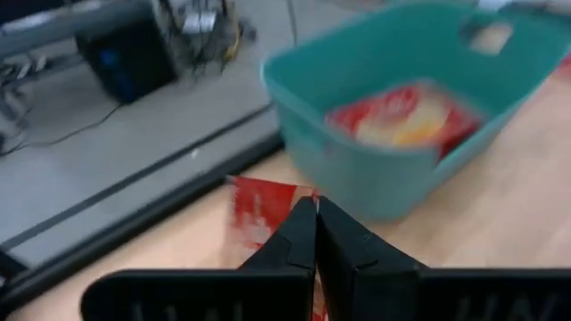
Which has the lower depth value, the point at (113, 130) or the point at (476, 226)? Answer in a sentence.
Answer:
In the depth comparison of the point at (113, 130) and the point at (476, 226), the closer one is the point at (476, 226).
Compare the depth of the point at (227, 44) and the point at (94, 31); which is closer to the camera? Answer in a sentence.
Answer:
In this photo, of the point at (227, 44) and the point at (94, 31), the one closer to the camera is the point at (94, 31).
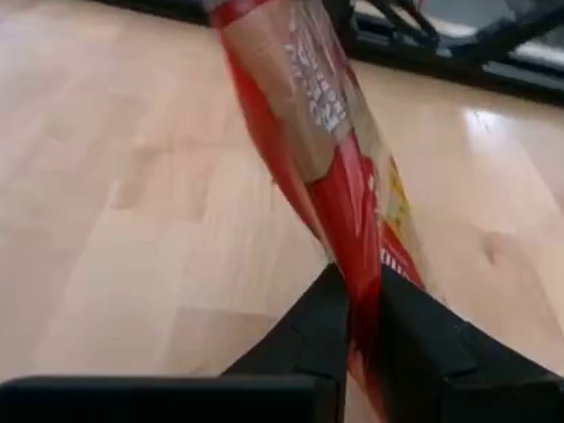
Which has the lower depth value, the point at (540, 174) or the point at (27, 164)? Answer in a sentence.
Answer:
In the depth comparison of the point at (540, 174) and the point at (27, 164), the closer one is the point at (27, 164).
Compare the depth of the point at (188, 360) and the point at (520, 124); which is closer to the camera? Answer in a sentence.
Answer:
In this photo, of the point at (188, 360) and the point at (520, 124), the one closer to the camera is the point at (188, 360).
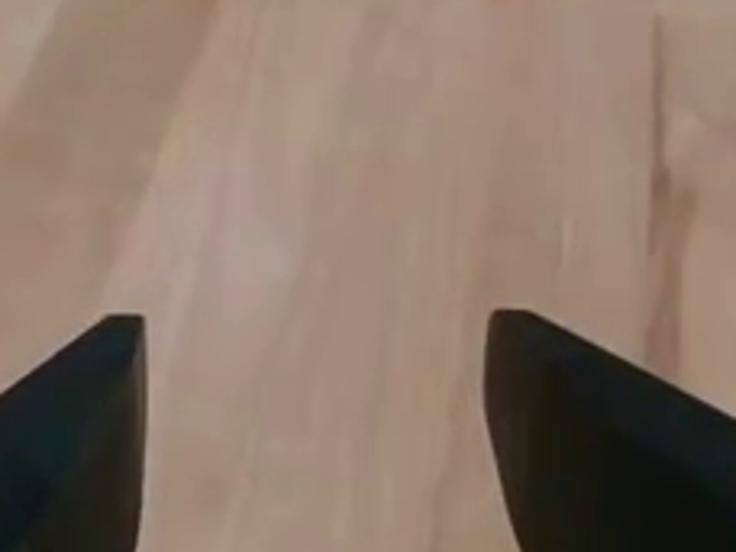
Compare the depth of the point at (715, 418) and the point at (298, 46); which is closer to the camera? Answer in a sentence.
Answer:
In this photo, of the point at (715, 418) and the point at (298, 46), the one closer to the camera is the point at (715, 418).
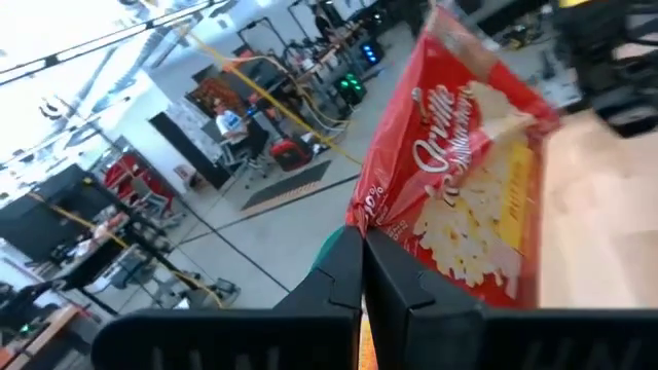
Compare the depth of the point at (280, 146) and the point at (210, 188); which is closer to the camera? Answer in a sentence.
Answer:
In this photo, of the point at (280, 146) and the point at (210, 188), the one closer to the camera is the point at (280, 146).
